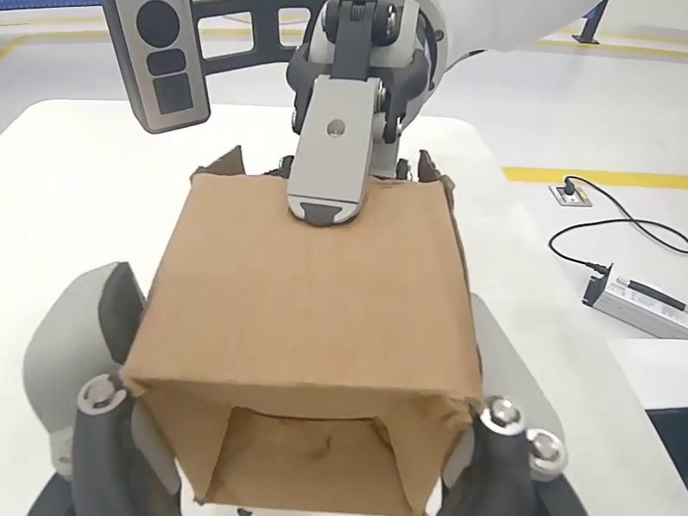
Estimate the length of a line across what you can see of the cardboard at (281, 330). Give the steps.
Actual size: about 7.9 cm
Opposite edges: (140, 326), (474, 336)
Size in pixels = sqrt((474 - 140)^2 + (336 - 326)^2) = 334 px
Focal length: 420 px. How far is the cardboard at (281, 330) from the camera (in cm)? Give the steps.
Depth = focal length * actual size / size in pixels = 420 * 7.9 / 334 = 9.9 cm
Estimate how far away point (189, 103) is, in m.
0.196
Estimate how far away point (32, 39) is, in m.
2.549
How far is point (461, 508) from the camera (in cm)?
6.9
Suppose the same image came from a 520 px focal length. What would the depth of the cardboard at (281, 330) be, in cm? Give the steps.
Depth = focal length * actual size / size in pixels = 520 * 7.9 / 334 = 12.3 cm
